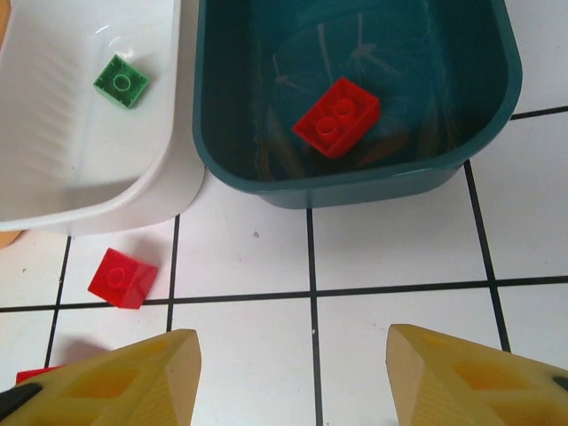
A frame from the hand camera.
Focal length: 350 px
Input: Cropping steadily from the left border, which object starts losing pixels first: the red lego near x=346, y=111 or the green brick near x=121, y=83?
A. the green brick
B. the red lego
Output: A.
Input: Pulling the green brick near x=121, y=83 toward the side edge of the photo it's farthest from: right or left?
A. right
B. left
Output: A.
